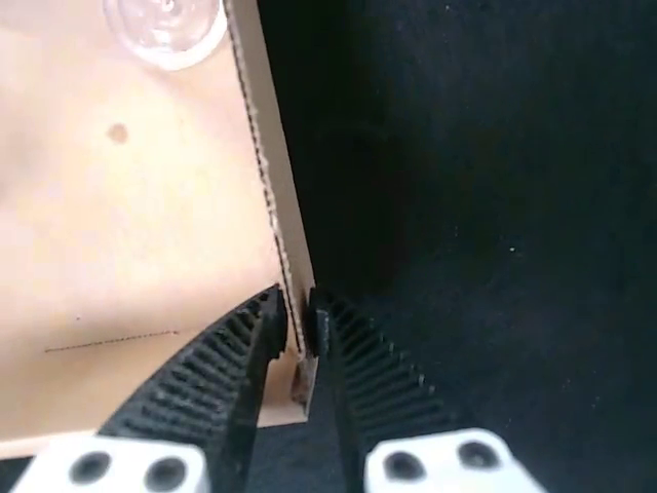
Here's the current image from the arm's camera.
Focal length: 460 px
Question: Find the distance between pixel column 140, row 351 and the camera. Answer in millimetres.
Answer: Depth: 151 millimetres.

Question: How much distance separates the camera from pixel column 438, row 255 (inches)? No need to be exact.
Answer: Pixel column 438, row 255 sits about 6 inches away.

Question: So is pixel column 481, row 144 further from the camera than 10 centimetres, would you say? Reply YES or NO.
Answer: YES

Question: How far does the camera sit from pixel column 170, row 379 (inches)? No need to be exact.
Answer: Its depth is about 4 inches.

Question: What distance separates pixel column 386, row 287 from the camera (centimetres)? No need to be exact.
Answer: That's 15 centimetres.

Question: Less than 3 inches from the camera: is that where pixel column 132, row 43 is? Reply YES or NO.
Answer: NO

